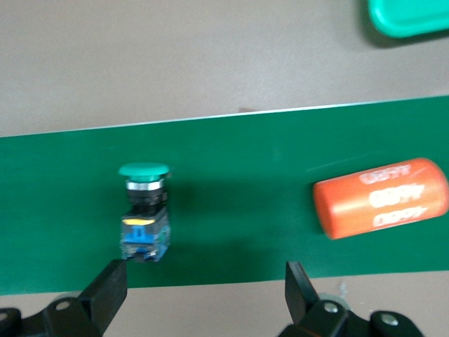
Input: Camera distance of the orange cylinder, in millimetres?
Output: about 200 millimetres
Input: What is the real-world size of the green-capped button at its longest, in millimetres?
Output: about 42 millimetres
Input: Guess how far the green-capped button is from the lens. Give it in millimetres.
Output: about 218 millimetres
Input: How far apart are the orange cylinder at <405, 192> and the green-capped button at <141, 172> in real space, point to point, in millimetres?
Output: about 203 millimetres
